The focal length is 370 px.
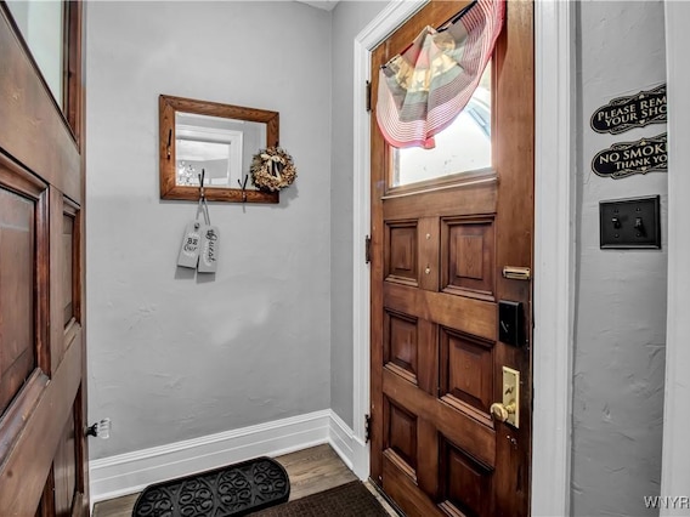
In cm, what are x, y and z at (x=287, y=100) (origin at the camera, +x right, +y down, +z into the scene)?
(-33, -89, 205)

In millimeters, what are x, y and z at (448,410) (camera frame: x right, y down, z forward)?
(382, 565, 1377)

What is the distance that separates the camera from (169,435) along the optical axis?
182cm

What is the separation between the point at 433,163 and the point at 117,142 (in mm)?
1437

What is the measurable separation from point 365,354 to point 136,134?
155 centimetres

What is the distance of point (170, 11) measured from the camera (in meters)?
1.75

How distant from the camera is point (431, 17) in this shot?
4.63ft

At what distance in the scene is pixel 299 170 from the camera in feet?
6.83

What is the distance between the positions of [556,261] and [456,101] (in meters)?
0.64

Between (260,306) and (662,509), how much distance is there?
5.53 ft

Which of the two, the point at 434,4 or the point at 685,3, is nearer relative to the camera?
the point at 685,3

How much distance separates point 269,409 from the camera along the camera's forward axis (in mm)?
2060

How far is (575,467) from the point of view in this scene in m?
0.98

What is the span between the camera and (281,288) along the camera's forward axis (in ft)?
6.78

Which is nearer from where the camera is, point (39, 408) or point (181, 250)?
point (39, 408)

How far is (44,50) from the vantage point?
2.59 feet

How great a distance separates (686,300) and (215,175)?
1.82 metres

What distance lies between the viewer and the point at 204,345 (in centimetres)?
189

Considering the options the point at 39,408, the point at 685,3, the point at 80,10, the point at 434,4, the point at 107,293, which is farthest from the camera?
the point at 107,293

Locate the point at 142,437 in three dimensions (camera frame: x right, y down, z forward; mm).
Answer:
(-998, 882, 1758)

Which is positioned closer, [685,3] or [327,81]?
[685,3]

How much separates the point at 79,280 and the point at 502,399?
1365 mm

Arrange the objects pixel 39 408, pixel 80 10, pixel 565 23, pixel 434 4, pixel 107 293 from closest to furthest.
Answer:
1. pixel 39 408
2. pixel 565 23
3. pixel 80 10
4. pixel 434 4
5. pixel 107 293
